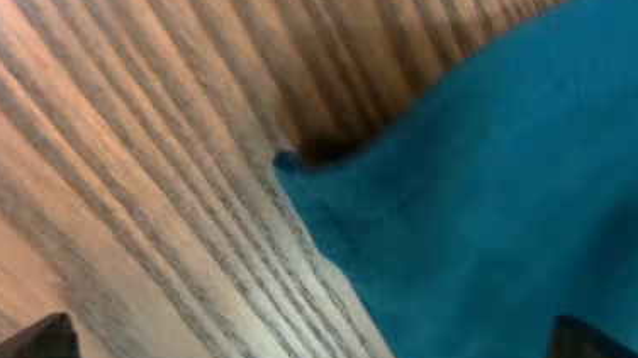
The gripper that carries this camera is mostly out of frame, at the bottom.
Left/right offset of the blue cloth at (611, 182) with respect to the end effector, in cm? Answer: Seen from the wrist camera, the blue cloth at (611, 182) is offset from the fingertips by 7.4 centimetres right.
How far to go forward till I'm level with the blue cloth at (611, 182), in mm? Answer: The remaining forward travel before the fingers are even with the blue cloth at (611, 182) is 47 millimetres.
